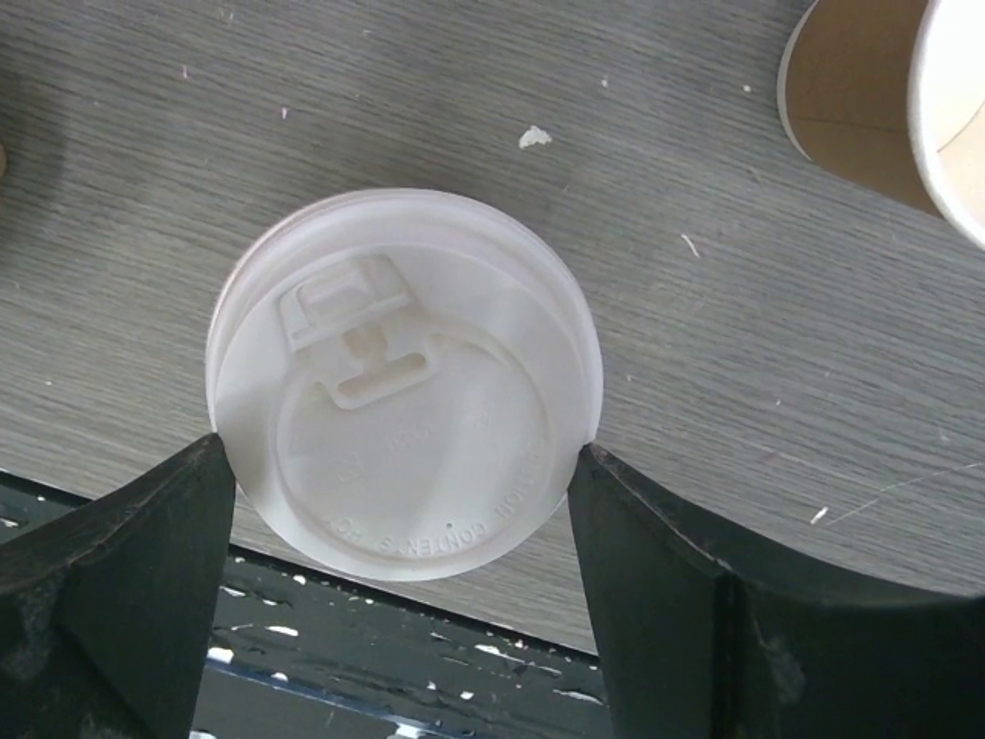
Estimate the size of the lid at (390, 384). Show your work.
Real span ≈ 8.1 cm
Edge pixels: (207, 384), (602, 384)
Span in the image = 602 - 207 = 395 px
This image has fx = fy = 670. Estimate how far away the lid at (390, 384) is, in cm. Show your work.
Distance = focal length · real span / span in the image = 670 · 8.1 / 395 = 13.7 cm
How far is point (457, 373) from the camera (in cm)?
13.3
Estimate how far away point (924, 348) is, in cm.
23.6
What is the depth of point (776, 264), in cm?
22.9
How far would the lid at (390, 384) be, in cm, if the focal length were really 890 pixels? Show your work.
Distance = focal length · real span / span in the image = 890 · 8.1 / 395 = 18.3 cm
